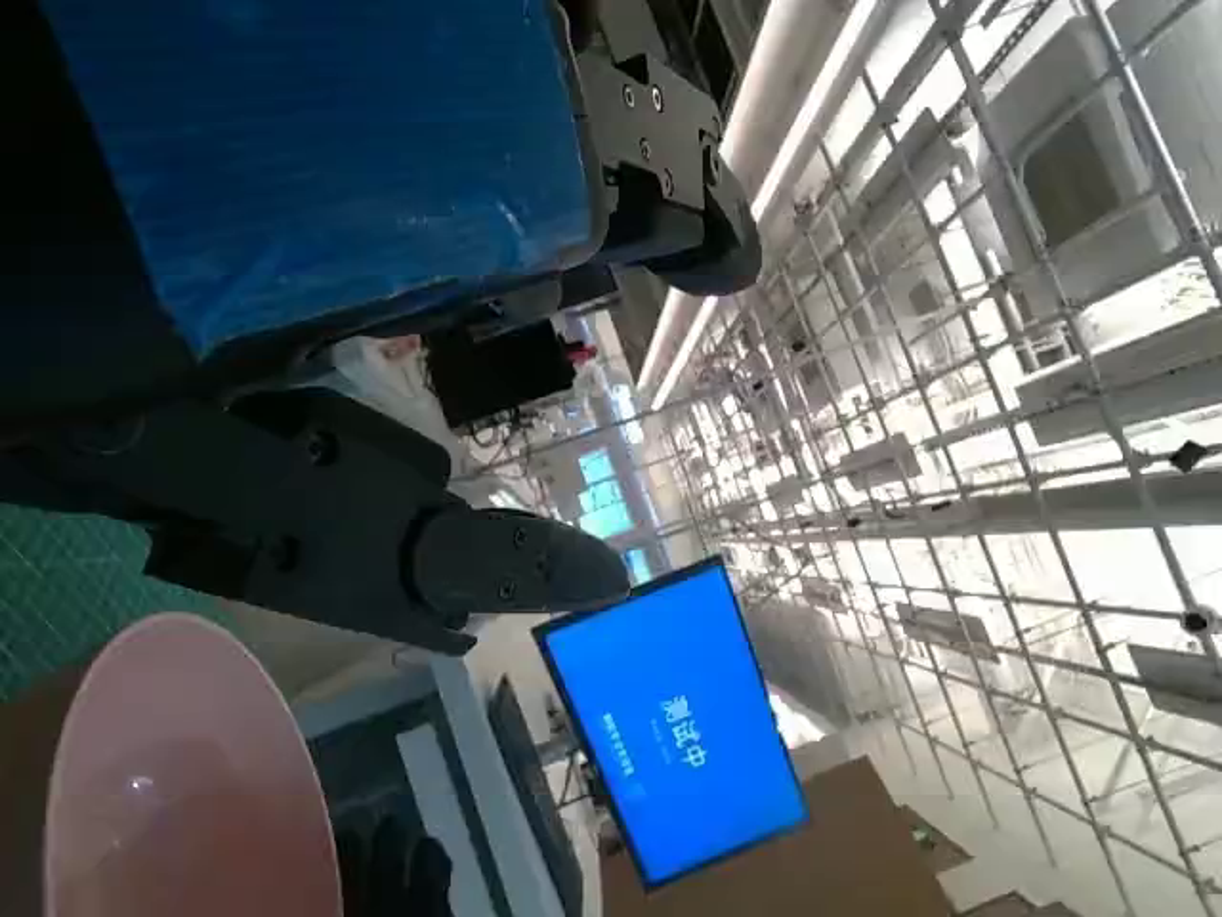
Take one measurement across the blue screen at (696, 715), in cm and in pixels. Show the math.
Actual size ≈ 31.8 cm
Edges: (588, 759), (766, 688)
Apparent size = √((766 - 588)² + (759 - 688)²) = 192 px
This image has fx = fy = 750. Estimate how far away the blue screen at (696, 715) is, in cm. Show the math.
Depth = focal length × actual size / apparent size = 750 × 31.8 / 192 = 124.2 cm
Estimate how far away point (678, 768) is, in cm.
123.8
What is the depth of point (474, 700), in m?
1.077
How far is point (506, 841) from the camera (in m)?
1.062
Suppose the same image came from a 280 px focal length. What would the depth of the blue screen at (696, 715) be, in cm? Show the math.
Depth = focal length × actual size / apparent size = 280 × 31.8 / 192 = 46.4 cm
